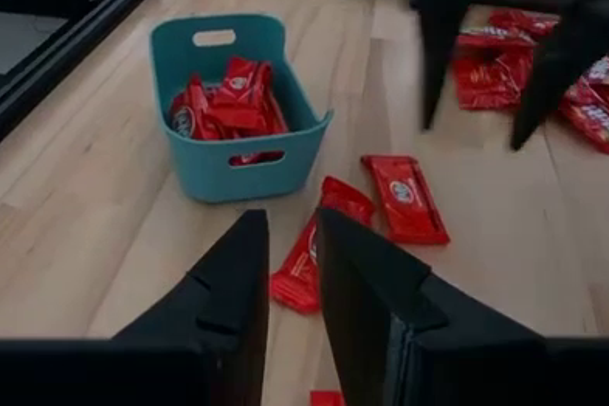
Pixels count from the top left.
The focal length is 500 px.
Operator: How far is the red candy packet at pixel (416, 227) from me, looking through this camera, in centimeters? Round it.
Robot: It's roughly 30 centimeters from the lens.
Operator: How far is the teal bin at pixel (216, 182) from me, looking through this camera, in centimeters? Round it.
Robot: It's roughly 30 centimeters from the lens.
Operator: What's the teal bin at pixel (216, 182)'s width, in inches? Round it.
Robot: My estimate is 4 inches.
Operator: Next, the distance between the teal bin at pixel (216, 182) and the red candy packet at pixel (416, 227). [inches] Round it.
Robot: roughly 5 inches
